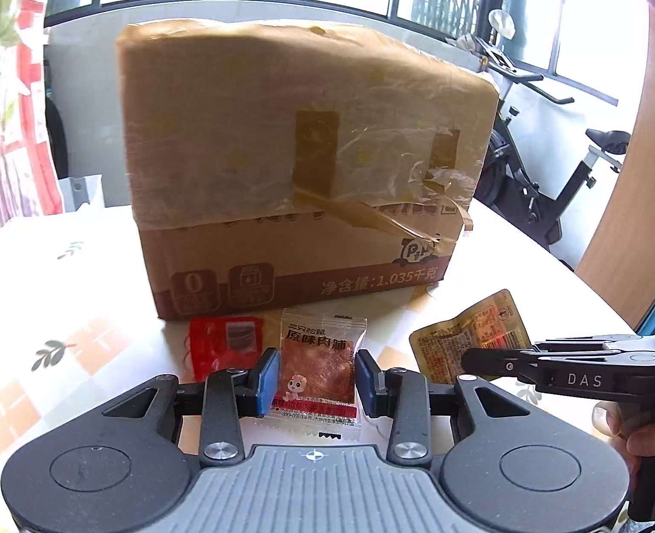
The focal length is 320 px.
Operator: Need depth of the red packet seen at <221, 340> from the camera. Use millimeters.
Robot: The red packet seen at <221, 340> sits 233 mm from the camera.
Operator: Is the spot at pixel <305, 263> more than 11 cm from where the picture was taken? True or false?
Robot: true
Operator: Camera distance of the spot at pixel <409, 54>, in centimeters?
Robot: In this image, the depth of the spot at pixel <409, 54> is roughly 17.5 cm.
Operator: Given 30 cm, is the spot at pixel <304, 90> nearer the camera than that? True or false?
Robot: true
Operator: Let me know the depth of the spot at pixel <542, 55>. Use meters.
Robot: From the viewpoint of this photo, the spot at pixel <542, 55> is 1.270 m away.
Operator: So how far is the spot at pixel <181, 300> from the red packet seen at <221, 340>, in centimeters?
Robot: As the crow flies, the spot at pixel <181, 300> to the red packet seen at <221, 340> is 4.4 cm.
